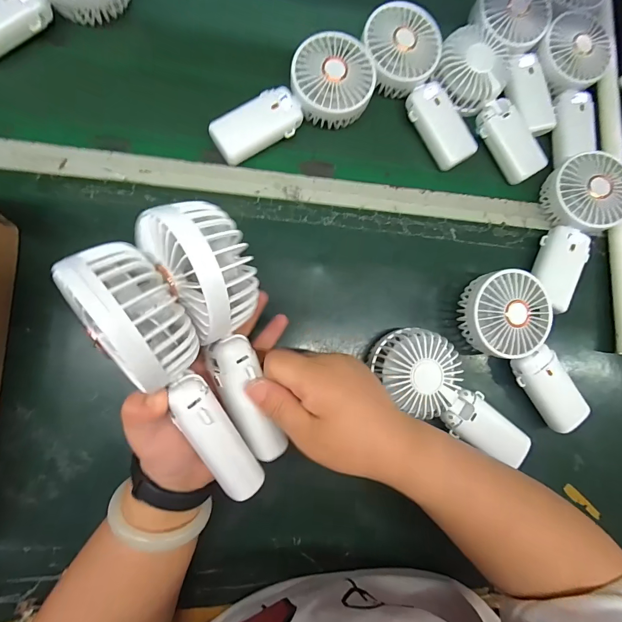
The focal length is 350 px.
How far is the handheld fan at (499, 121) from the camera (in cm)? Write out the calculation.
Edge pixels: (450, 34), (543, 168)
Physical size: about 18.7 cm
Size in the image = sqrt((543 - 450)^2 + (168 - 34)^2) = 163 px
Depth = focal length * physical size / size in the image = 350 * 18.7 / 163 = 40.2 cm
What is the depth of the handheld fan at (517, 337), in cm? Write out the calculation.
Edge pixels: (466, 286), (589, 415)
Physical size: about 18.7 cm
Size in the image = sqrt((589 - 466)^2 + (415 - 286)^2) = 178 px
Depth = focal length * physical size / size in the image = 350 * 18.7 / 178 = 36.8 cm
